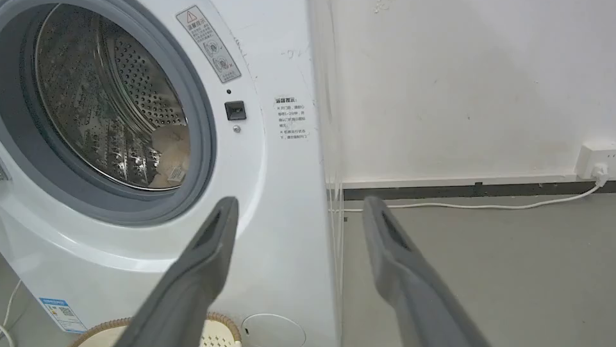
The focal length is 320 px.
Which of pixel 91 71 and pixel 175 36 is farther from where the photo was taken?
pixel 91 71

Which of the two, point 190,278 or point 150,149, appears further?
point 150,149

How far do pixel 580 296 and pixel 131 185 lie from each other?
90.2 cm

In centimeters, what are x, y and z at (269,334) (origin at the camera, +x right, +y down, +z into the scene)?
(-6.8, 28.0, 52.9)

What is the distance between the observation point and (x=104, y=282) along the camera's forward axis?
0.518 m

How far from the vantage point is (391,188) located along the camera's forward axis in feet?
3.153

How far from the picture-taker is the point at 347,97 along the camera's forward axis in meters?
0.851

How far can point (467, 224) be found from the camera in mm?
845

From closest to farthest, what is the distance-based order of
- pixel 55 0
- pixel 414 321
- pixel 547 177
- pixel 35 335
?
1. pixel 414 321
2. pixel 55 0
3. pixel 35 335
4. pixel 547 177

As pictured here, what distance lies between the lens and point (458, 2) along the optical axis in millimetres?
720

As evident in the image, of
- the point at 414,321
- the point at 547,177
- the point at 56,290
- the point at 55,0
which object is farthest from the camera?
the point at 547,177

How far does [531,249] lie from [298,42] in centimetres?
75.9

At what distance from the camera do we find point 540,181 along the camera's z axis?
0.877 meters

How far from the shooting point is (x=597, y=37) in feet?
2.372

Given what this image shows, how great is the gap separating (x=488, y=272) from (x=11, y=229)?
0.939m

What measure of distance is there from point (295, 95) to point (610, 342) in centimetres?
70.2

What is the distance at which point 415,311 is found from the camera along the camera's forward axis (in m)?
0.073

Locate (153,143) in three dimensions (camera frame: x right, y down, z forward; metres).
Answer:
(-0.348, -0.068, 0.687)

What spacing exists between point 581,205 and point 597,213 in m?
0.042

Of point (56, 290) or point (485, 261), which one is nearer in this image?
point (56, 290)

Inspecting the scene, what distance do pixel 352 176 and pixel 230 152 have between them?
0.622 metres

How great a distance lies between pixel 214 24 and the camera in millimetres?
318

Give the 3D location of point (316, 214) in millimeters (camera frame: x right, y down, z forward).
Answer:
(9, 51, 393)
